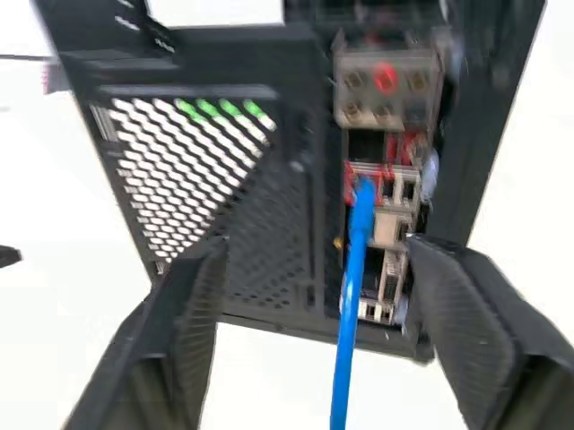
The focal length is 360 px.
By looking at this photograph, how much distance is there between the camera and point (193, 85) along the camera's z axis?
149 millimetres

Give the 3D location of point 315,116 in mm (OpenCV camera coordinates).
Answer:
(13, -40, 143)

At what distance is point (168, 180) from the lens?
18.6 cm

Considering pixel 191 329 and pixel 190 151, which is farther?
pixel 190 151

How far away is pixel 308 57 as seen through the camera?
13.0 centimetres

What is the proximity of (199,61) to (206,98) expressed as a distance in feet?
0.051

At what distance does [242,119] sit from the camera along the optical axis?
0.153 meters

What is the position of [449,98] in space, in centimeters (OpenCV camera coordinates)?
(6.0, -4.1, 12.6)

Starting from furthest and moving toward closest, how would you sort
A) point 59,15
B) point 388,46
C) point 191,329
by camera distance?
point 59,15, point 388,46, point 191,329

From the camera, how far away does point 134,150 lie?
7.11 inches

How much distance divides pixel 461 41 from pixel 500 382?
0.104 m

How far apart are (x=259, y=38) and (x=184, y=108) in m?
0.048

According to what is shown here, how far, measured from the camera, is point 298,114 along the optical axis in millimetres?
145

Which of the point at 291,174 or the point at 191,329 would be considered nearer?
the point at 191,329

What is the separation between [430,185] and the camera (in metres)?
0.149

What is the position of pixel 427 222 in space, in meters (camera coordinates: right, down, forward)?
(0.065, 0.004, 0.159)

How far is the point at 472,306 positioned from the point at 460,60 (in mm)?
89

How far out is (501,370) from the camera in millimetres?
61

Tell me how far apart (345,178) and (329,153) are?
14 millimetres

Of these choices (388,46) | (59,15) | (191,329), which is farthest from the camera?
(59,15)

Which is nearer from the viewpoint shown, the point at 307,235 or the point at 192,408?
the point at 192,408

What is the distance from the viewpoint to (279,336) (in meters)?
0.236

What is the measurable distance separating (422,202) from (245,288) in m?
0.120
